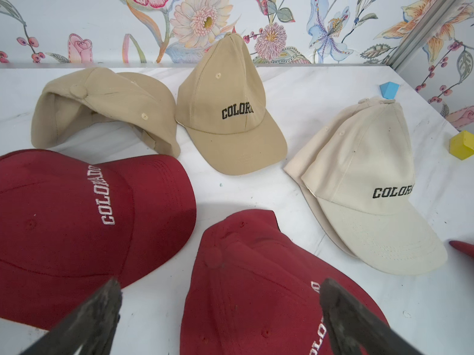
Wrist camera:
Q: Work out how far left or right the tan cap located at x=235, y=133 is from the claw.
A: Right 2.4cm.
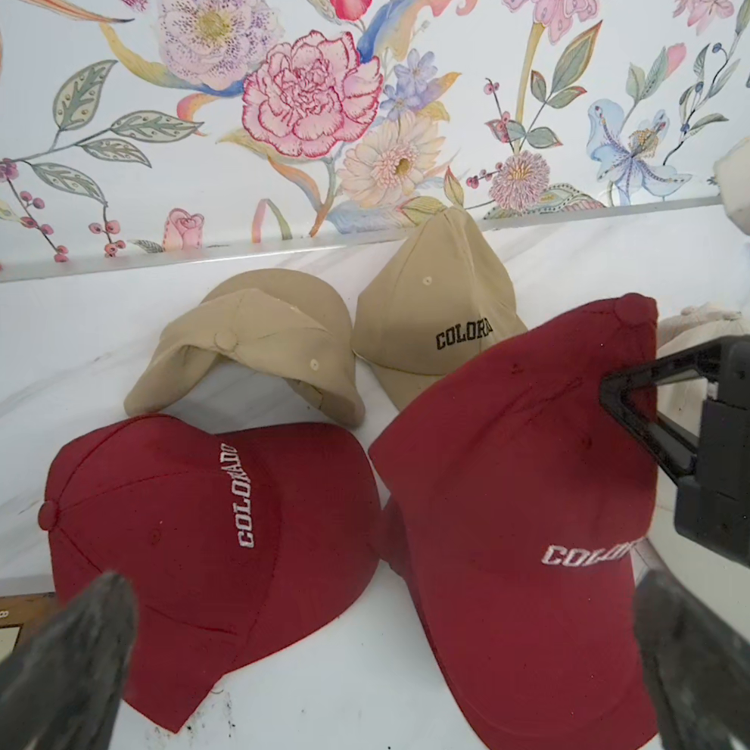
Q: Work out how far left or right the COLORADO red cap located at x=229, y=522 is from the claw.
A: Left 10.3cm.
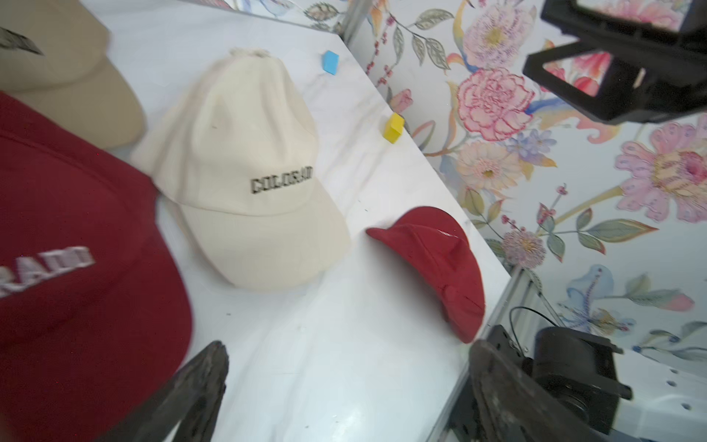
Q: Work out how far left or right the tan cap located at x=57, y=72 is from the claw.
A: Left 28.5cm.
